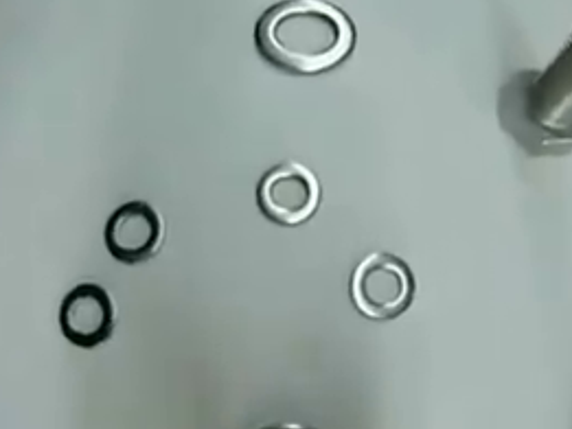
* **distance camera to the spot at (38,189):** 14.1 centimeters
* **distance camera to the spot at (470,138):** 14.8 centimeters
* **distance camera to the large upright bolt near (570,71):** 11.6 centimeters
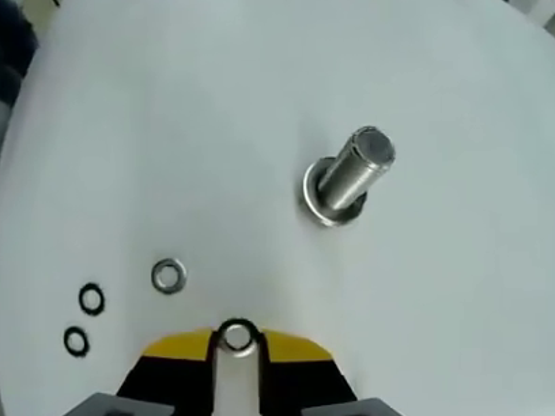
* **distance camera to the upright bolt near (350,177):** 11.5 centimeters
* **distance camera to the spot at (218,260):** 14.7 centimeters
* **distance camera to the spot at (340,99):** 18.8 centimeters
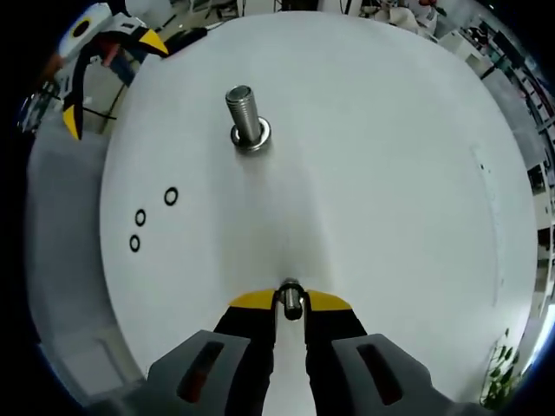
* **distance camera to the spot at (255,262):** 14.6 centimeters
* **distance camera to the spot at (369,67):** 19.3 centimeters
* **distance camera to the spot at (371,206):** 15.3 centimeters
